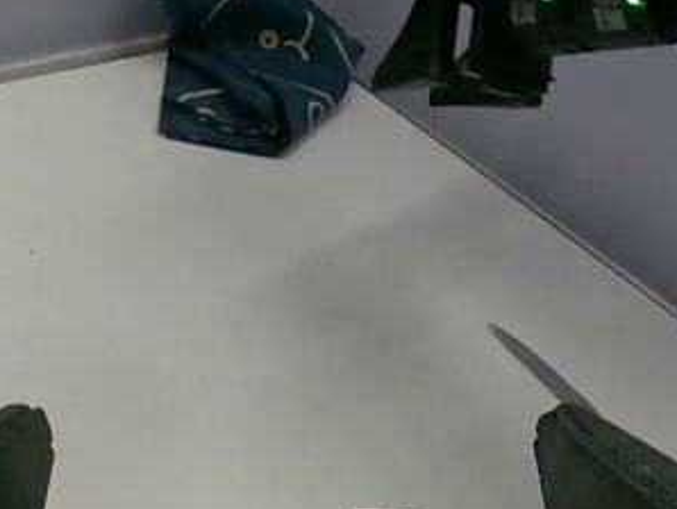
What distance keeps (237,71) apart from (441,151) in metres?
0.22

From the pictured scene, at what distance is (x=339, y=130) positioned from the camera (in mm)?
876

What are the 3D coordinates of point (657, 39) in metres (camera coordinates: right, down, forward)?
(0.173, -0.116, 0.492)

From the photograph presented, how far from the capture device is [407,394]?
2.047 feet

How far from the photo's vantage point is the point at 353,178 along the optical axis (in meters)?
0.82

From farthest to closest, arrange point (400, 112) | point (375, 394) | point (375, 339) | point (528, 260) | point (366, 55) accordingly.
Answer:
point (366, 55)
point (400, 112)
point (528, 260)
point (375, 339)
point (375, 394)

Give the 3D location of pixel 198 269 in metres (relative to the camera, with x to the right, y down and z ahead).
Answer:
(-0.103, 0.011, 0.655)

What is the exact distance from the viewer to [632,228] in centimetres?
88.0

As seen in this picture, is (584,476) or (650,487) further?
(584,476)

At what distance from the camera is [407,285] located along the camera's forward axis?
72.1 cm

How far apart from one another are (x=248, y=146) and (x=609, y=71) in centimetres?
34.8

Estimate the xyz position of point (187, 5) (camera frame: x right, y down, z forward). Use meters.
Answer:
(-0.142, -0.232, 0.846)

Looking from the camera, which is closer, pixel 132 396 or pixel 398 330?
pixel 132 396

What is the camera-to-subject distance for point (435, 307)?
2.322 feet

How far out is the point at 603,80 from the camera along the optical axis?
2.817 feet

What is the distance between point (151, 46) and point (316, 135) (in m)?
0.20

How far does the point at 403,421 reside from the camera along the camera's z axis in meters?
0.60

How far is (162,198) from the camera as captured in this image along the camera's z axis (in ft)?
2.31

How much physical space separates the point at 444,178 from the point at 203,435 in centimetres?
42.1

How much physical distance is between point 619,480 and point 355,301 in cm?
57.6

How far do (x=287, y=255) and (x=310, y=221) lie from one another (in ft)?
0.18

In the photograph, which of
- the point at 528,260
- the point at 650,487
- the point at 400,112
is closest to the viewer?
the point at 650,487

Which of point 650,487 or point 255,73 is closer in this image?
point 650,487
